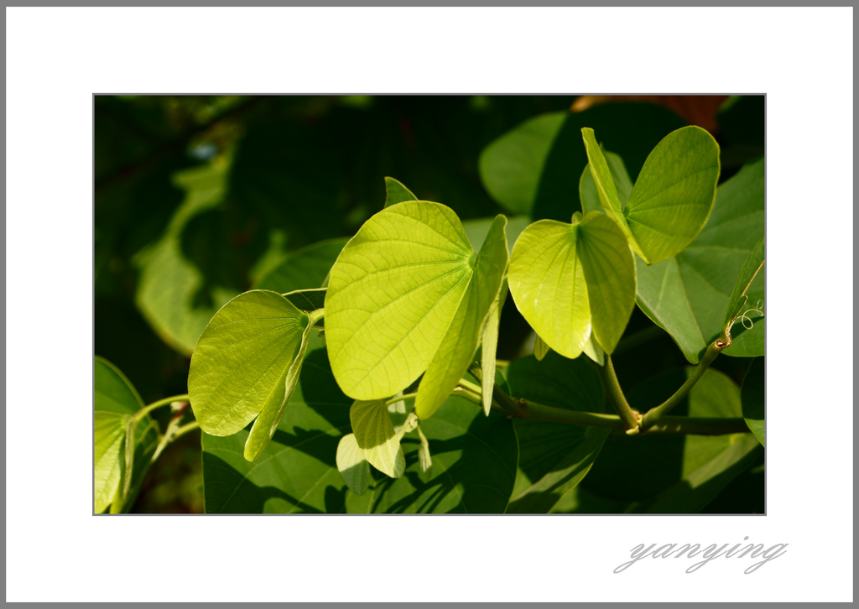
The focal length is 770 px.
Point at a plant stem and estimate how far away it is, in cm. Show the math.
Position in the image: (683, 388)
Opposite edges: (642, 430), (722, 344)
Size in pixels = sqrt((722 - 642)^2 + (430 - 344)^2) = 117 px
Actual size: about 4.3 cm
Depth = focal length * actual size / size in pixels = 770 * 4.3 / 117 = 28.3 cm
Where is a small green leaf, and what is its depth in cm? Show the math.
Position in the image: (410, 302)
Opposite edges: (364, 398), (452, 211)
Size in pixels = sqrt((452 - 364)^2 + (398 - 211)^2) = 207 px
Actual size: about 6.5 cm
Depth = focal length * actual size / size in pixels = 770 * 6.5 / 207 = 24.2 cm
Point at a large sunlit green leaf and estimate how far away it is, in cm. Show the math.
Position in the image: (321, 481)
Opposite edges: (203, 460), (514, 458)
Size in pixels = sqrt((514 - 203)^2 + (460 - 458)^2) = 311 px
Actual size: about 13.2 cm
Depth = focal length * actual size / size in pixels = 770 * 13.2 / 311 = 32.7 cm
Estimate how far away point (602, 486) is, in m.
0.395
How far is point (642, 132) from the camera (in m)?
0.463
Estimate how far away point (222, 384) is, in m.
0.263
